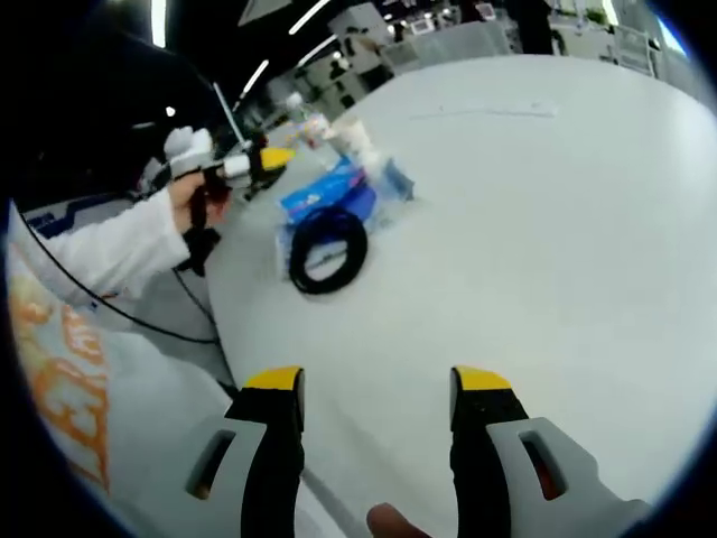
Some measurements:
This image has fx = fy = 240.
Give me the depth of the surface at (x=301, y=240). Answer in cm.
29.5 cm

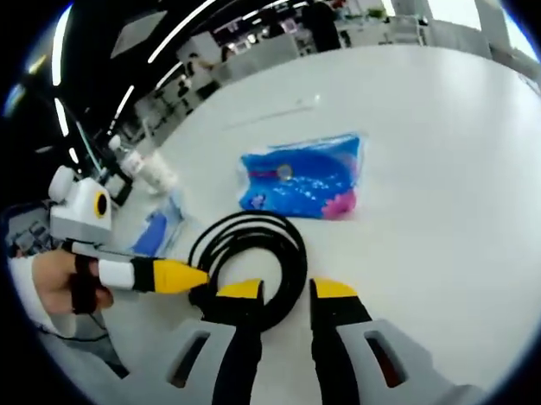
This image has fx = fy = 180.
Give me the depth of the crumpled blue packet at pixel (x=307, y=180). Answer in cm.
18.5 cm

